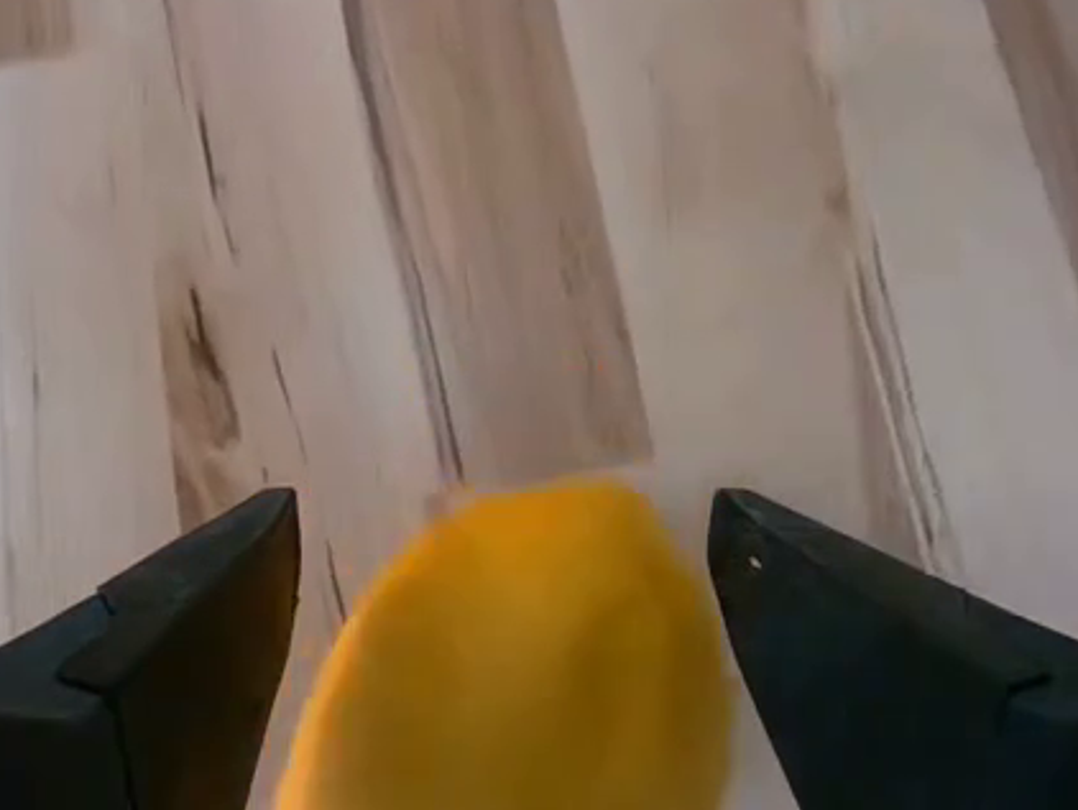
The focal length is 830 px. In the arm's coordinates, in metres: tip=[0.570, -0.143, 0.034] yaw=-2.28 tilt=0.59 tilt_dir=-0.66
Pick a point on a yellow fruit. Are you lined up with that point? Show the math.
Yellow fruit: at (578, 762)
Going straight down, the gripper lands at: (508, 540)
Error right in the image ≈ 0.009 m
Error up in the image ≈ -0.032 m
Image right, in the arm's axes = (cos(yaw), sin(yaw)) = (cos(-2.28), sin(-2.28)) = (-0.651, -0.759)
Image up, in the arm's axes = (-sin(yaw), cos(yaw)) = (0.759, -0.651)
Move = error right * image right + error up * image up = 0.009 * (-0.651, -0.759) + (-0.032) * (0.759, -0.651) = (-0.030, 0.014) m
New position = tip + move = (0.570, -0.143) + (-0.030, 0.014) = (0.540, -0.129) m
Distance to move = sqrt((-0.030)^2 + 0.014^2) = 0.033 m
Lined up (within 0.02 m)? 0.033 >= 0.02, so no
